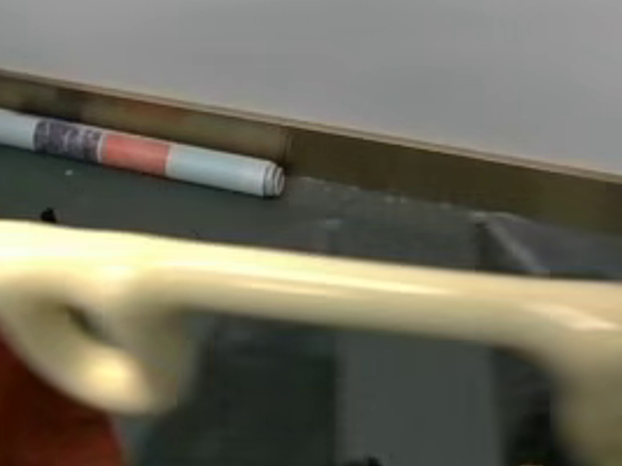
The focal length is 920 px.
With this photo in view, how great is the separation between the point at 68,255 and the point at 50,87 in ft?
3.741

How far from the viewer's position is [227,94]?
3.536 ft

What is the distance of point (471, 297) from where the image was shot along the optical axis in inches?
2.81

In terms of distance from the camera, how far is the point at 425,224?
1.067m

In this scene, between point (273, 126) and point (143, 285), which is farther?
point (273, 126)

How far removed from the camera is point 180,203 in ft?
3.587

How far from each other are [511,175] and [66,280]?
3.248ft

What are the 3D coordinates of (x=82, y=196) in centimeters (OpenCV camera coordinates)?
(-27.8, -4.4, 110.8)

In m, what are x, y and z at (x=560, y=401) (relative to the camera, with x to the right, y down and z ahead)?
(0.020, 0.014, 0.075)

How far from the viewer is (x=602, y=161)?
986 millimetres

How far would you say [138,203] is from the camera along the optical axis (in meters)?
1.097

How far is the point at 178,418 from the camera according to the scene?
0.069m

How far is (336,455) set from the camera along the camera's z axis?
69 mm

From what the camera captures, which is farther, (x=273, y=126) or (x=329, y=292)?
(x=273, y=126)

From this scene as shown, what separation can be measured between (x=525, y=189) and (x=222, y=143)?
36.7 centimetres
